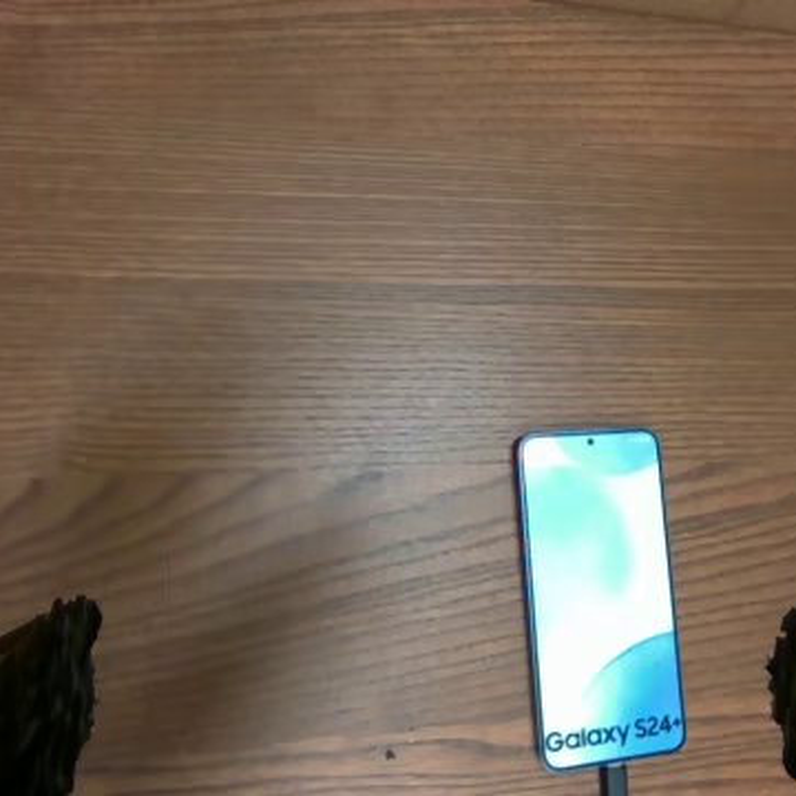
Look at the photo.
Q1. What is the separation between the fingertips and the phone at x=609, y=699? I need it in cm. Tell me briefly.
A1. Distance from the fingertips to the phone: 28.2 centimeters.

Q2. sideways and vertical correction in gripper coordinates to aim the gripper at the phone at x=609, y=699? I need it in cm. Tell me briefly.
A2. You'd move 8.0 centimeters right and 20.7 centimeters down.

